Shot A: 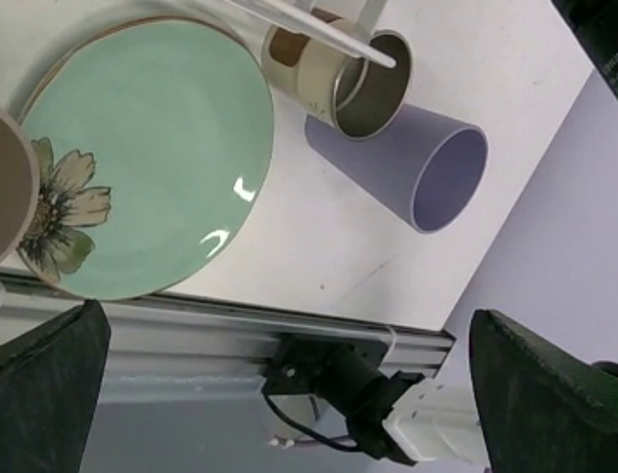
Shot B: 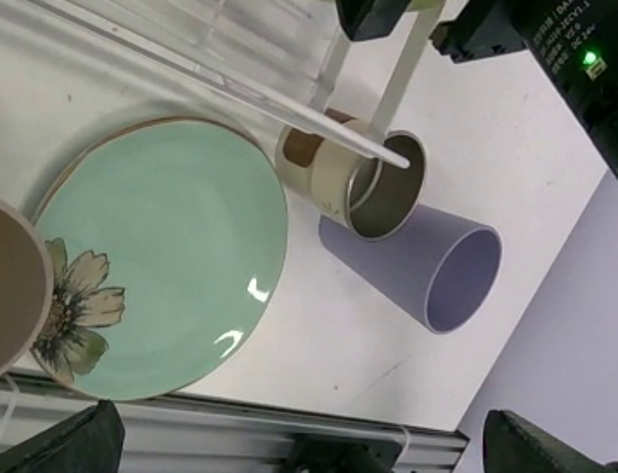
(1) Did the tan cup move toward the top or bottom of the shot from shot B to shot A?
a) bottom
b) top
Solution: b
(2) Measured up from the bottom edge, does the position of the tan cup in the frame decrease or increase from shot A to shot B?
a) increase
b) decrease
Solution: b
